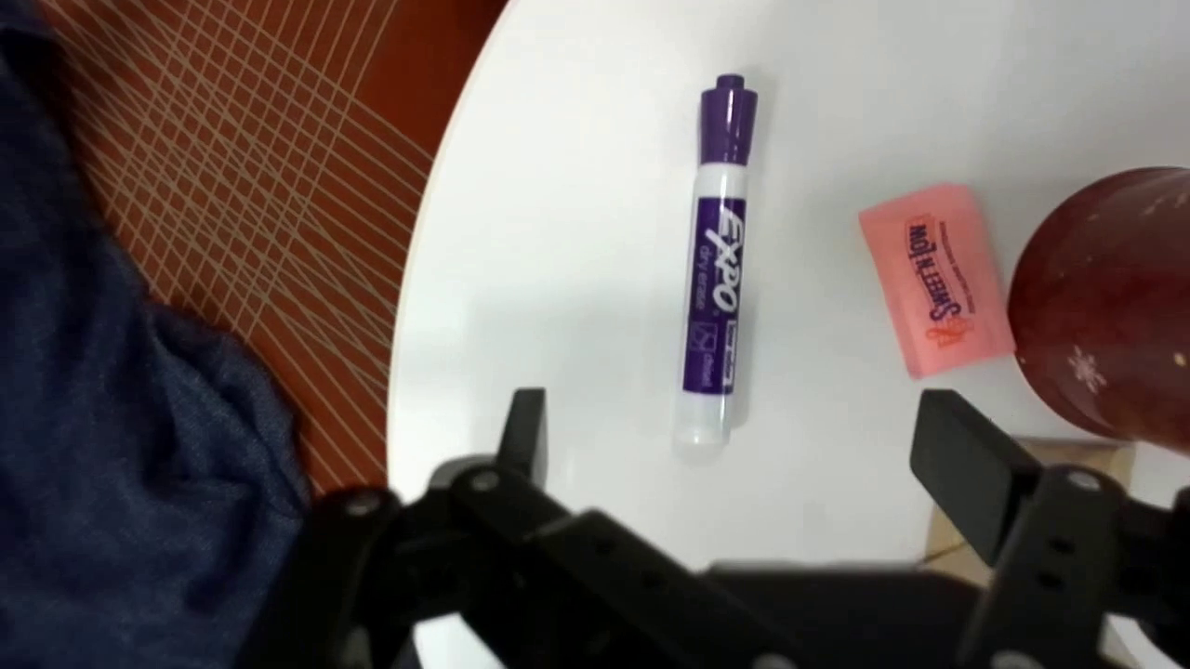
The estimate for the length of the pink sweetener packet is 6cm.
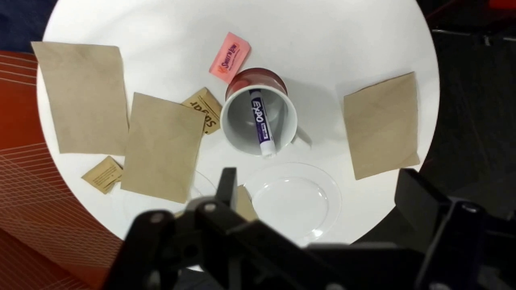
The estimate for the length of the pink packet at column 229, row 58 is 6cm.
